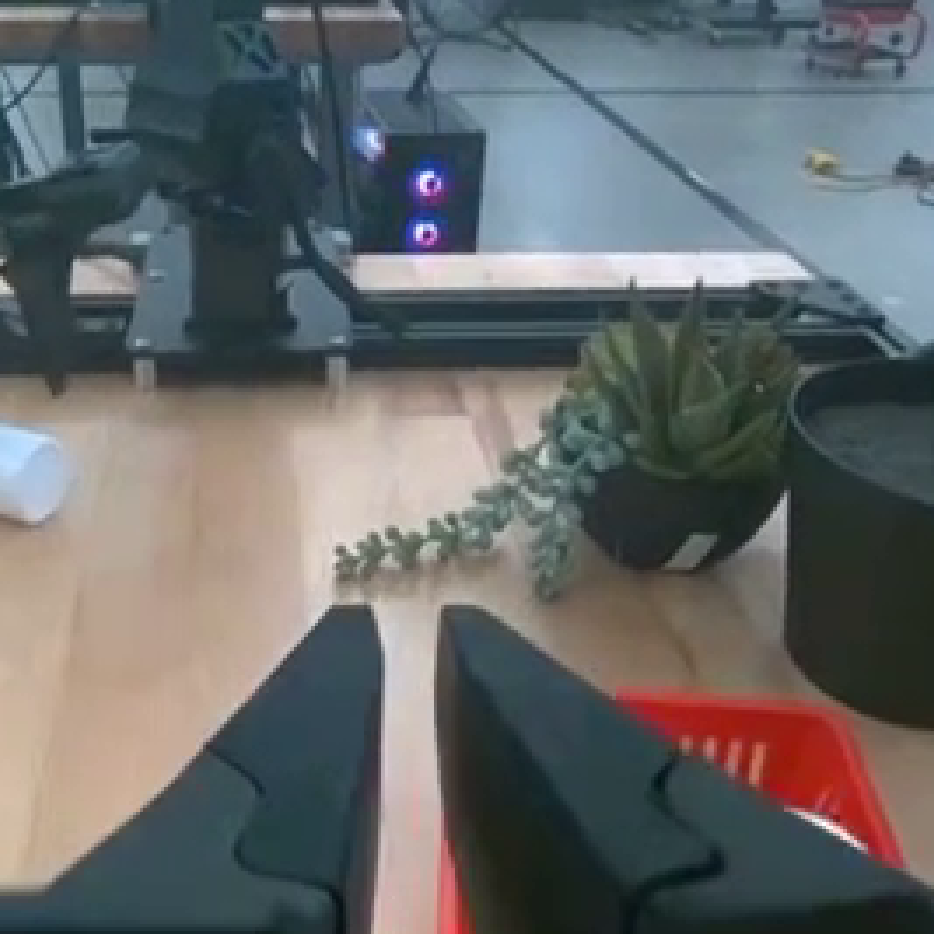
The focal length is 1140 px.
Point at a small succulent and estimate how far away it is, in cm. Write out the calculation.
Pixel: (676, 390)
Edges: (355, 579), (780, 343)
Size in the image = sqrt((780 - 355)^2 + (579 - 343)^2) = 486 px
Actual size: about 19.2 cm
Distance from the camera = focal length * actual size / size in the image = 1140 * 19.2 / 486 = 45.0 cm
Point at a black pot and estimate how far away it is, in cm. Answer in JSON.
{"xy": [932, 599], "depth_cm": 36.8}
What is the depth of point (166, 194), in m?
0.603
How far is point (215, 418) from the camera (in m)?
0.606
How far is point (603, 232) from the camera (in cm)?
333.5
